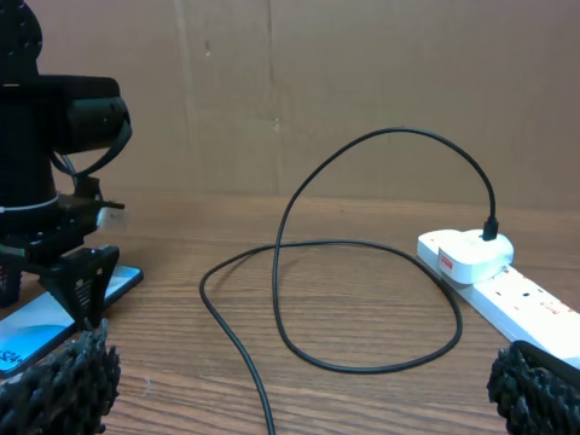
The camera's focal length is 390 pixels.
> If the end effector travels 10 centimetres straight along where it's pointed, does it stop short of the phone? (Y/N)
Y
> teleop check: sideways distance from claw to the phone, in cm? Answer in a sentence.
I need to move sideways to line up with the phone, and the move is 25.9 centimetres to the left.
> left shift needed to align gripper with the white power strip? (Y/N)
N
> How far forward is the white power strip, measured from the fingertips along where the gripper points, in cm? Answer in a sentence.
Measured along the approach axis, the fingertips are short of the white power strip by 19.6 centimetres.
